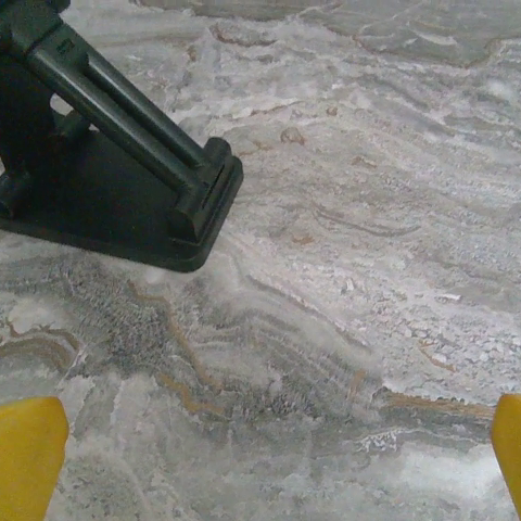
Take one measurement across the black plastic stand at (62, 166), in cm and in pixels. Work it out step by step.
Real size ≈ 8.6 cm
Opposite edges: (45, 239), (91, 47)
Apparent size = √((91 - 45)² + (239 - 47)²) = 197 px
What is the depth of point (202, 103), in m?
0.262
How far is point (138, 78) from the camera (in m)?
0.280
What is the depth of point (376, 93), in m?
0.267
